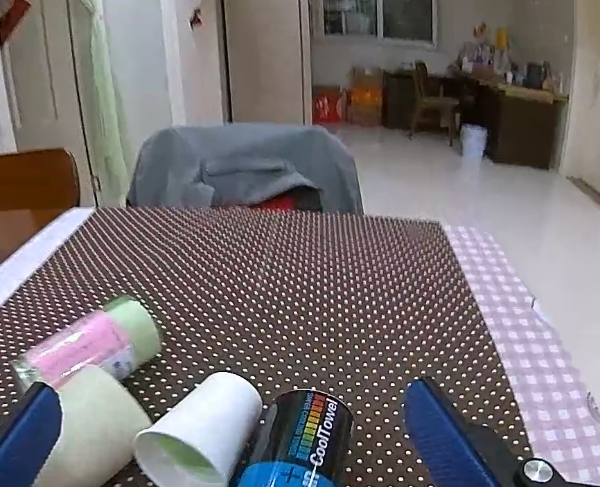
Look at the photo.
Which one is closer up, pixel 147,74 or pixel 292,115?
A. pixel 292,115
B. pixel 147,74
B
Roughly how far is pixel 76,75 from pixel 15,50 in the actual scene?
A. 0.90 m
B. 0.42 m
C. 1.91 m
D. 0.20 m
B
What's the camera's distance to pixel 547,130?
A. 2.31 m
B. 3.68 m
B
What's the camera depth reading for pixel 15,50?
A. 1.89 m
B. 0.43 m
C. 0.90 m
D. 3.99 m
A
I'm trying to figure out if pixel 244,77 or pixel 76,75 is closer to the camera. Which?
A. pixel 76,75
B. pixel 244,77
A
